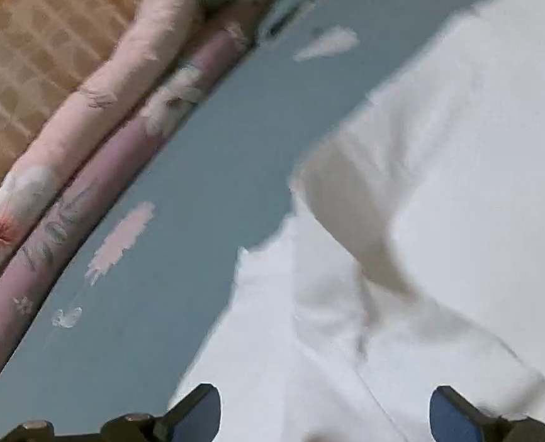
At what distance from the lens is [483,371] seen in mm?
171

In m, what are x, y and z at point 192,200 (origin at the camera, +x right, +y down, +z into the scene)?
(-0.093, -0.025, 0.546)

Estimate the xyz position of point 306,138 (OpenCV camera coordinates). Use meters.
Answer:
(0.031, -0.079, 0.444)

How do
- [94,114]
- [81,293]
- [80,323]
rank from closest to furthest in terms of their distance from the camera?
[80,323]
[81,293]
[94,114]

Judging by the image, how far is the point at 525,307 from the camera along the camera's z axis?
178mm

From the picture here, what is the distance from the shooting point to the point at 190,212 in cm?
52.6

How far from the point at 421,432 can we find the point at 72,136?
2.757 feet

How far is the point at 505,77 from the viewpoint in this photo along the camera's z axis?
0.944ft

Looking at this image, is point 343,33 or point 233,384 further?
point 343,33

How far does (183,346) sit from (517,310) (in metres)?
0.25

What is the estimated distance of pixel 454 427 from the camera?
0.11 m

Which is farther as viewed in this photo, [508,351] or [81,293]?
[81,293]

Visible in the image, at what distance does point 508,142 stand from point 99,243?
65.6 cm

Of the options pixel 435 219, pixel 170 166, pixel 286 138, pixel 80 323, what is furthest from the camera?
pixel 170 166

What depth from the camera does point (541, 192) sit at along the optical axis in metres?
0.21

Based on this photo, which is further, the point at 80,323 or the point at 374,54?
the point at 80,323

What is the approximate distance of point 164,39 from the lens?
0.86 metres

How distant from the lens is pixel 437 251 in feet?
0.77

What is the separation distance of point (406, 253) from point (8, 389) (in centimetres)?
69.3

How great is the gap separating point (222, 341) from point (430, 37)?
0.34 m

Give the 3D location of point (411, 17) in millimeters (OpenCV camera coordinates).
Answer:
(153, -241, 492)

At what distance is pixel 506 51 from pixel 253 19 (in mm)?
733

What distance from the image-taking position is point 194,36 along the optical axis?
3.040 feet
